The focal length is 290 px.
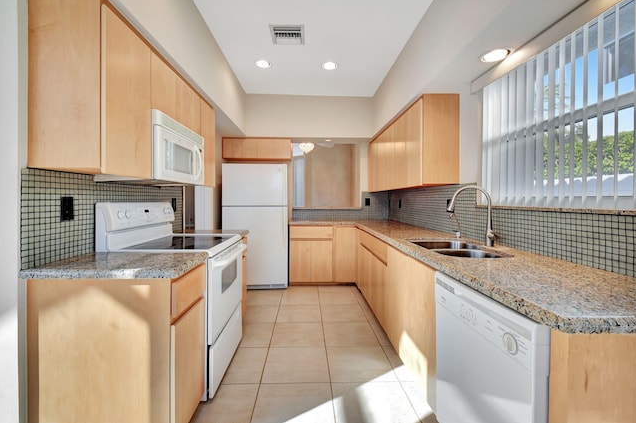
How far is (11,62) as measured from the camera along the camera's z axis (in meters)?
1.11

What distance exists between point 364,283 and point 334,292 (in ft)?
1.64

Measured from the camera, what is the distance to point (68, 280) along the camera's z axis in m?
1.17

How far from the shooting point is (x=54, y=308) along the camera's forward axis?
116cm

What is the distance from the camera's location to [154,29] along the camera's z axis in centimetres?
149

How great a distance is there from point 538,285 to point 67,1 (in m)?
2.10

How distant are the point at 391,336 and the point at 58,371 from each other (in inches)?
77.4

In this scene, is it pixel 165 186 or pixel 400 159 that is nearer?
pixel 165 186

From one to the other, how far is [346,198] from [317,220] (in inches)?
24.2

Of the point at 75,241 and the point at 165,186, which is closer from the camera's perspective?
the point at 75,241

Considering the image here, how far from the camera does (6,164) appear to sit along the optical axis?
114 centimetres

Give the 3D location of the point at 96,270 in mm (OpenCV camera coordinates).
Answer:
(-909, 242, 1178)

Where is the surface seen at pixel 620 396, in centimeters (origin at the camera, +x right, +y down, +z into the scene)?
(81, 49, 77)

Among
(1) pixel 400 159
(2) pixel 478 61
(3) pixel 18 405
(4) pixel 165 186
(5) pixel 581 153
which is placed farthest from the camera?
(1) pixel 400 159

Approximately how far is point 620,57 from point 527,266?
0.93m

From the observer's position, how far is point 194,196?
3.26 metres

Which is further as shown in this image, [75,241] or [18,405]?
[75,241]

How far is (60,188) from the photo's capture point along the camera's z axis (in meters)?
1.37

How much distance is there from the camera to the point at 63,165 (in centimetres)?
118

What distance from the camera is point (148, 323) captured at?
1193 mm

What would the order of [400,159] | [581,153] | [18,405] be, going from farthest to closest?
[400,159]
[581,153]
[18,405]

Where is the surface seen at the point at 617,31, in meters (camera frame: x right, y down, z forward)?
(1.22, -0.73, 1.17)

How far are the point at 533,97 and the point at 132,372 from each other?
2.47 meters
